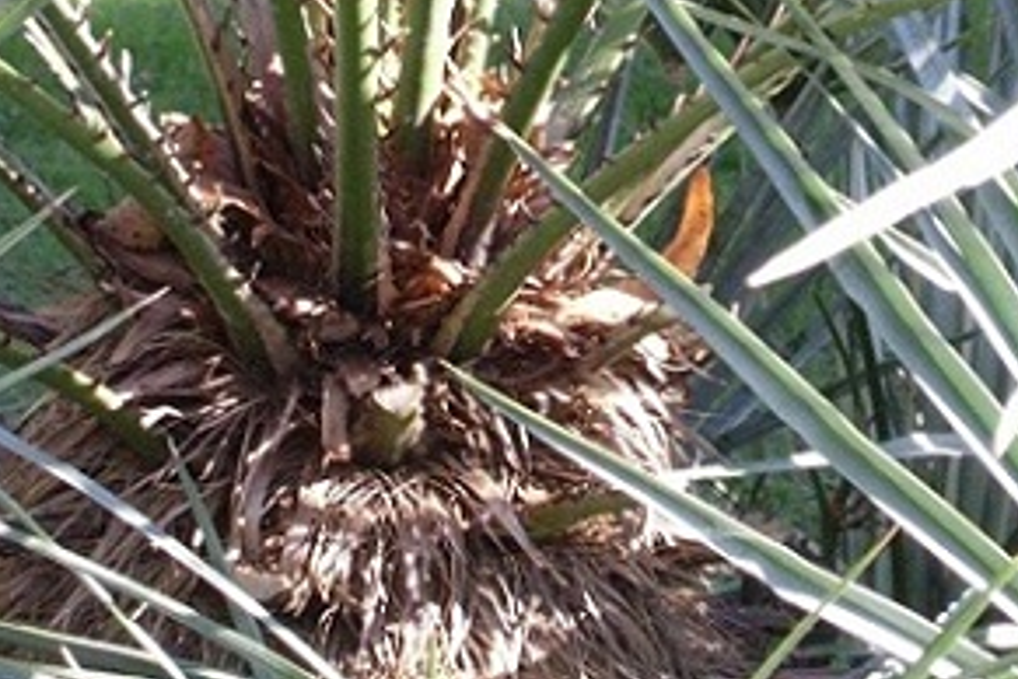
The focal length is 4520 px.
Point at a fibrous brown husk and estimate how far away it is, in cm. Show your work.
Position in the image: (379, 467)
Edges: (50, 320), (757, 649)
Apparent size = √((757 − 50)² + (649 − 320)²) = 780 px
True size ≈ 32.0 cm
Distance from the camera = focal length × true size ÷ apparent size = 4520 × 32.0 ÷ 780 = 185.4 cm
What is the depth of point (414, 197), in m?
1.904
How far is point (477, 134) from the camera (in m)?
1.901
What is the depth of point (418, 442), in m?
1.856
